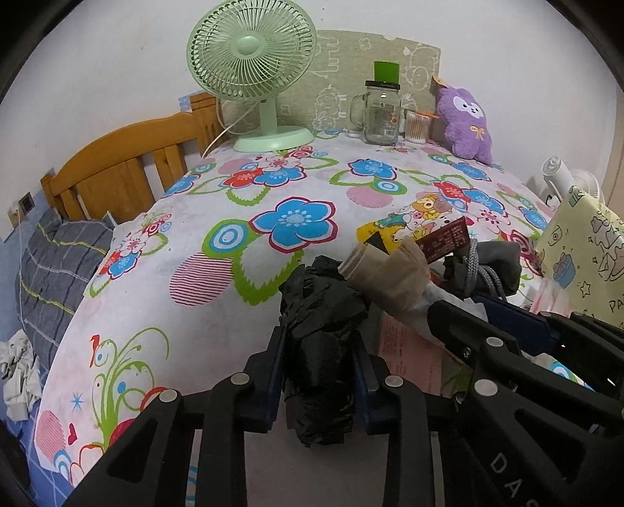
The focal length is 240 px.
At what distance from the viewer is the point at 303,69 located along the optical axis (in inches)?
11.76

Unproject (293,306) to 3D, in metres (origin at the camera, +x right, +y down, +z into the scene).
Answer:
(-0.010, 0.017, 0.119)

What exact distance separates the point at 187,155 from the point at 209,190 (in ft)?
1.35

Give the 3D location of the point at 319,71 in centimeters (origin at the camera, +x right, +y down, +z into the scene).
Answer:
(1.3, -48.4, 43.0)

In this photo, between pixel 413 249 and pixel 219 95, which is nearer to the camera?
pixel 413 249

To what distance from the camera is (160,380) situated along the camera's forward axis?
0.380ft

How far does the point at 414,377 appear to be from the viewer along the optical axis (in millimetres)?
110

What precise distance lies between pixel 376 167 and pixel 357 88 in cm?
32.0

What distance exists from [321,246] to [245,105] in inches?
20.68

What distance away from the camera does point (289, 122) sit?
1.733 ft

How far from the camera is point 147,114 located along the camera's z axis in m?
0.45

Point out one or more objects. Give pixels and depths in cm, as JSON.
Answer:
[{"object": "crumpled black bag", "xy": [319, 323], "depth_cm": 10.2}, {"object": "flowered tablecloth", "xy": [218, 250], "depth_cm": 20.1}]

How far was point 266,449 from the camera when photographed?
0.307 feet

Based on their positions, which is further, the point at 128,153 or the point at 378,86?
the point at 128,153

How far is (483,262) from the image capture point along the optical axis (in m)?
0.13

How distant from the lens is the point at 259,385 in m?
0.07

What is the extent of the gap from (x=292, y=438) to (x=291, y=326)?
5.8 centimetres

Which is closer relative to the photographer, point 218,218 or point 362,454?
point 362,454
